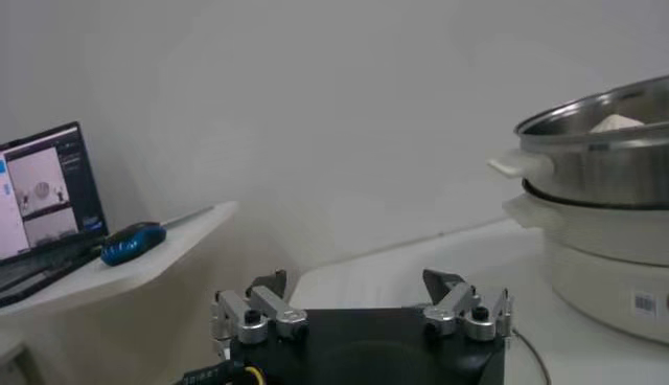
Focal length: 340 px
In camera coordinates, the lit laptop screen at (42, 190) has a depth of 67.8 centimeters.
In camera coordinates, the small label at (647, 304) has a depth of 31.9 centimeters.
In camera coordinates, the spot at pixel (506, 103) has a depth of 66.0 centimeters.
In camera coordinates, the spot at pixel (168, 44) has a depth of 69.1 centimeters.
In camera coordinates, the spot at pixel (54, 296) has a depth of 37.4 centimeters.
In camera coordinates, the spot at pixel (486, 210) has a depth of 71.5 centimeters.
